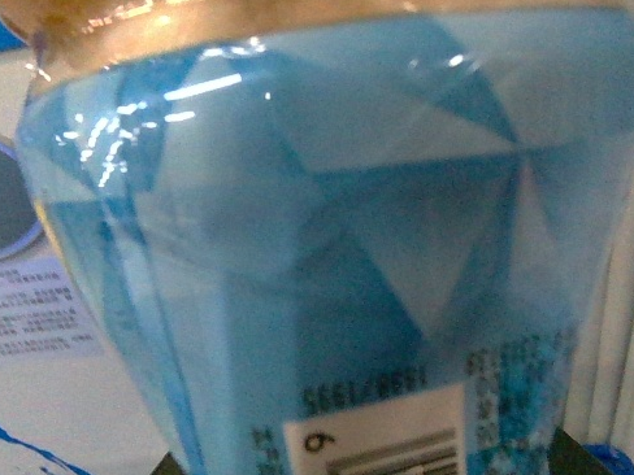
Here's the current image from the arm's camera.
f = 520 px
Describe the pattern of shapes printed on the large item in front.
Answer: It has a geometric pattern of triangles in lighter and darker shades.
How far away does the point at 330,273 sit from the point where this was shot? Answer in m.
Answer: approx. 0.058 m
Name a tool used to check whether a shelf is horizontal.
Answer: A spirit level
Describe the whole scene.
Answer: A shiny blue package with a tan band along its top fills most of the view, very close to the camera. Its printing is upside down, with a white label area near the bottom. Behind it are pale surfaces, including one at the left with a block of printed text.
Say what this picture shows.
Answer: It shows a blurry close-up of a glossy blue package in front of a pale background.
